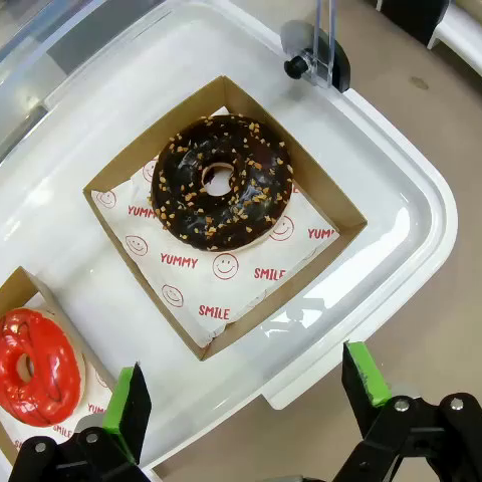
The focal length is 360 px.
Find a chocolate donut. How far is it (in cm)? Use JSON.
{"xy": [214, 223], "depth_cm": 21.3}
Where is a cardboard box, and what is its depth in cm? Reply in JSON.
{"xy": [218, 94], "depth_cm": 24.2}
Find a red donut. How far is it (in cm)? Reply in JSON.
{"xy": [35, 371], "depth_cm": 22.1}
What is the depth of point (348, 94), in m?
0.23
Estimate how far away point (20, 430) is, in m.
0.25
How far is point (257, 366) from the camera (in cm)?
23.0
